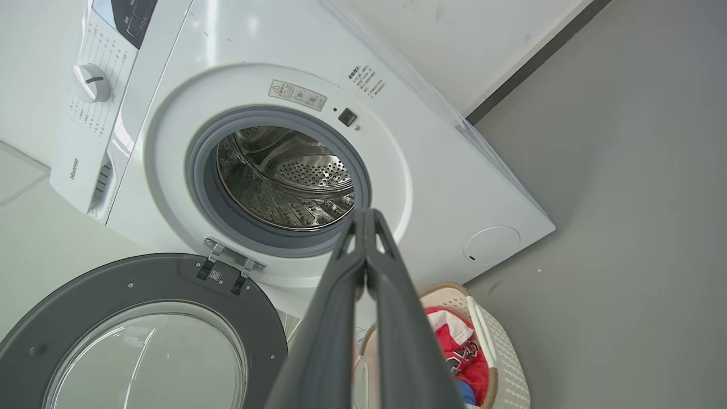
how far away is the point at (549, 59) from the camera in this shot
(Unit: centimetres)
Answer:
89.3 cm
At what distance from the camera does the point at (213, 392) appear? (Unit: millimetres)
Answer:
495 mm
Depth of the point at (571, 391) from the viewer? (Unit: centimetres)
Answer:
41.4 cm
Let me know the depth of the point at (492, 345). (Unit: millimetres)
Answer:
406 mm
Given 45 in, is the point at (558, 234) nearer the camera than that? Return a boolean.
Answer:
true
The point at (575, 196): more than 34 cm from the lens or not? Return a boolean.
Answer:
true
